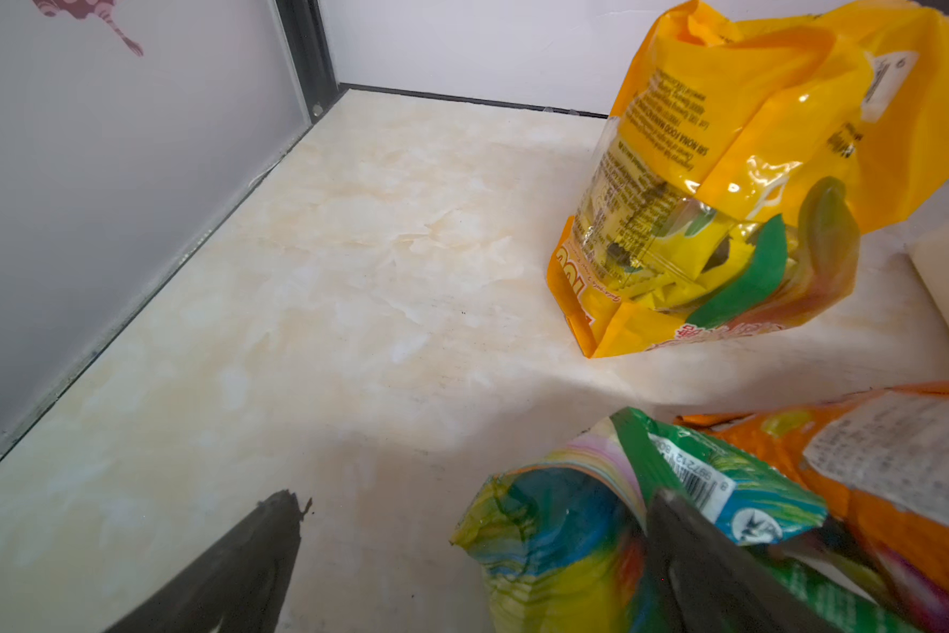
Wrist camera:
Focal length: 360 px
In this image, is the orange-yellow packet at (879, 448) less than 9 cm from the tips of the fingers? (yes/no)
no
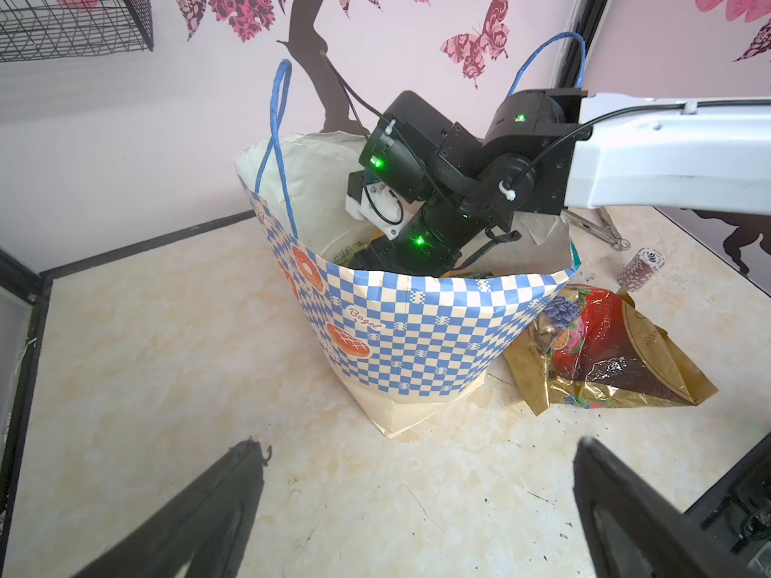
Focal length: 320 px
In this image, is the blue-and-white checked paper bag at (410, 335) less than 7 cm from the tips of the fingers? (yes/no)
no
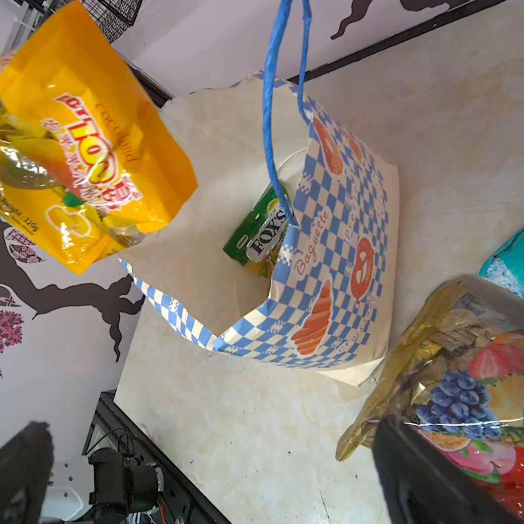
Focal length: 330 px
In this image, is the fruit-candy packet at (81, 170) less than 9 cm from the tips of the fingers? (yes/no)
no
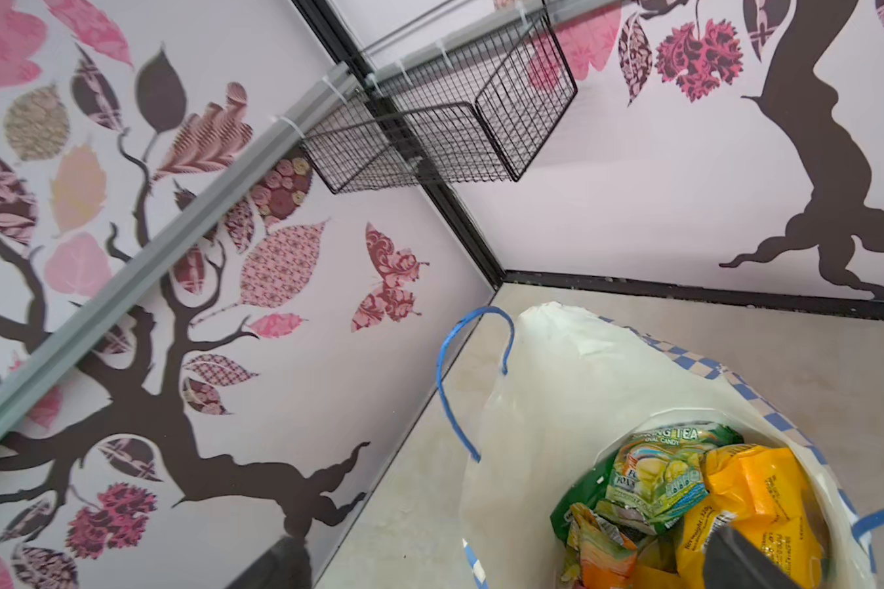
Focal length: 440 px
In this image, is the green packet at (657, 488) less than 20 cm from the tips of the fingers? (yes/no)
no
